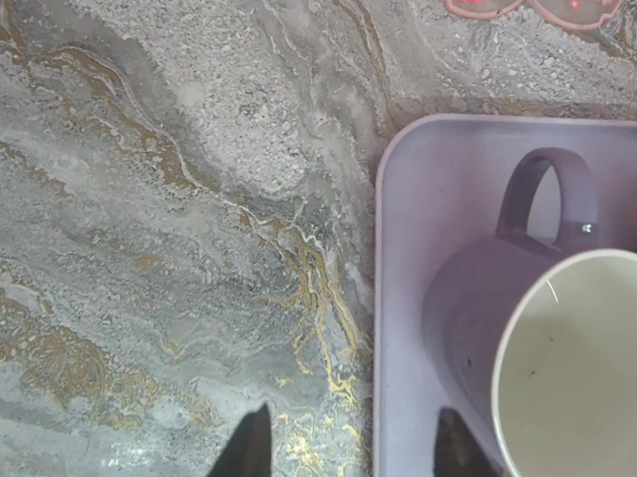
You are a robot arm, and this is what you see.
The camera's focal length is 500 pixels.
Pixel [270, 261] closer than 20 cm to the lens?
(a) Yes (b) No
(b)
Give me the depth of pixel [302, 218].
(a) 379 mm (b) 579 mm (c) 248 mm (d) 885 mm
(c)
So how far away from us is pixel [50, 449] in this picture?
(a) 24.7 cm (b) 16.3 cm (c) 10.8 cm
(a)
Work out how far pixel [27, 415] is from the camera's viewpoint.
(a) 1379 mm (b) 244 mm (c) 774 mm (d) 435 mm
(b)
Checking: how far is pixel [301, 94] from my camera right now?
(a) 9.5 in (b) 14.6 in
(a)
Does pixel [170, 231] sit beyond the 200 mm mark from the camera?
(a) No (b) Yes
(b)
